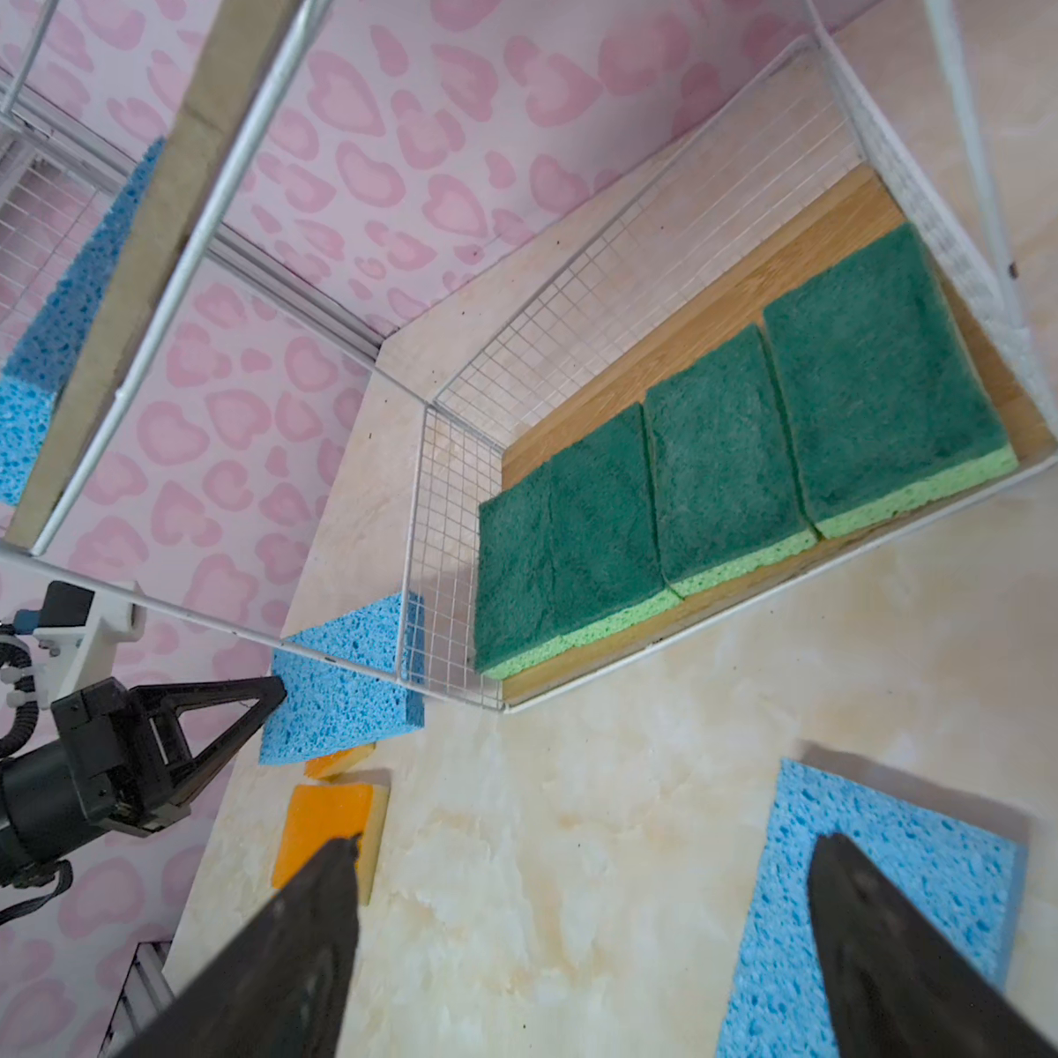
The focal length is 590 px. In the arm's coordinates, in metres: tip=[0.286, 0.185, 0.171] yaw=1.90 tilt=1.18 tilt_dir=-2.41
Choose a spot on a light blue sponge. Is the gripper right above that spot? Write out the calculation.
Light blue sponge: at (47, 350)
Spot straight below the gripper: (919, 892)
Error right in the image ≈ -0.119 m
Error up in the image ≈ 0.126 m
Image right, in the arm's axes = (cos(yaw), sin(yaw)) = (cos(1.90), sin(1.90)) = (-0.323, 0.946)
Image up, in the arm's axes = (-sin(yaw), cos(yaw)) = (-0.946, -0.323)
Move = error right × image right + error up × image up = -0.119 × (-0.323, 0.946) + 0.126 × (-0.946, -0.323) = (-0.081, -0.153) m
Target = tip + move = (0.286, 0.185) + (-0.081, -0.153) = (0.205, 0.032) m
Distance to move = √((-0.081)² + (-0.153)²) = 0.173 m
Lined up (within 0.02 m)? 0.173 ≥ 0.02, so no
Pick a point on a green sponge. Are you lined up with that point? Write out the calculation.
Green sponge: at (898, 435)
Spot straight below the gripper: (919, 892)
Error right in the image ≈ 0.044 m (measured in the arm's xy plane; from this camera angle, the point appears left of the landing spot)
Error up in the image ≈ 0.137 m
Image right, in the arm's axes = (cos(yaw), sin(yaw)) = (cos(1.90), sin(1.90)) = (-0.323, 0.946)
Image up, in the arm's axes = (-sin(yaw), cos(yaw)) = (-0.946, -0.323)
Move = error right × image right + error up × image up = 0.044 × (-0.323, 0.946) + 0.137 × (-0.946, -0.323) = (-0.144, -0.003) m
Target = tip + move = (0.286, 0.185) + (-0.144, -0.003) = (0.142, 0.182) m
Distance to move = √((-0.144)² + (-0.003)²) = 0.144 m
Lined up (within 0.02 m)? 0.144 ≥ 0.02, so no
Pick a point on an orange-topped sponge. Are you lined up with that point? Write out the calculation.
Orange-topped sponge: at (340, 809)
Spot straight below the gripper: (919, 892)
Error right in the image ≈ -0.370 m
Error up in the image ≈ 0.060 m
Image right, in the arm's axes = (cos(yaw), sin(yaw)) = (cos(1.90), sin(1.90)) = (-0.323, 0.946)
Image up, in the arm's axes = (-sin(yaw), cos(yaw)) = (-0.946, -0.323)
Move = error right × image right + error up × image up = -0.370 × (-0.323, 0.946) + 0.060 × (-0.946, -0.323) = (0.063, -0.369) m
Target = tip + move = (0.286, 0.185) + (0.063, -0.369) = (0.349, -0.184) m
Distance to move = √(0.063² + (-0.369)²) = 0.374 m
Lined up (within 0.02 m)? 0.374 ≥ 0.02, so no
